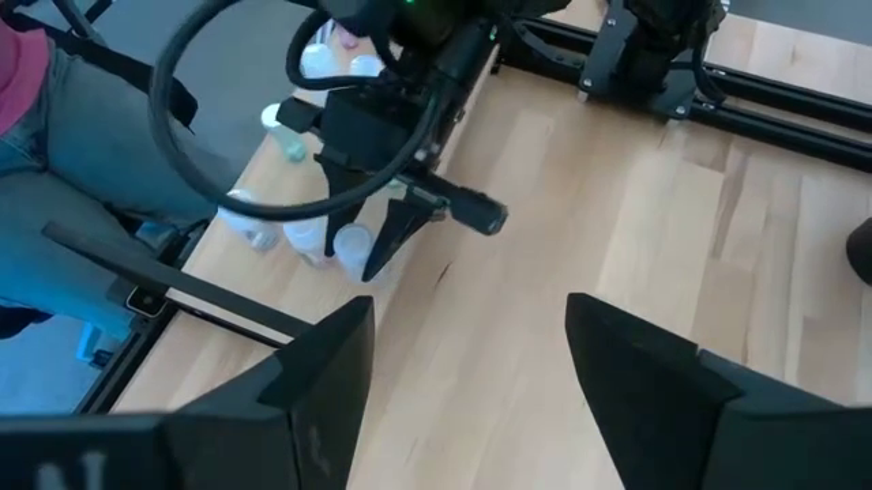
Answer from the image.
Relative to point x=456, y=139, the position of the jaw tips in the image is lower.
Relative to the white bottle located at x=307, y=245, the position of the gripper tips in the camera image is lower.
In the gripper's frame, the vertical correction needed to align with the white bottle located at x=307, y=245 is 8 cm down.
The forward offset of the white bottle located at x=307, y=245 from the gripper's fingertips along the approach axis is 25 cm.
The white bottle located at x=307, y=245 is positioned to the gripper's left.
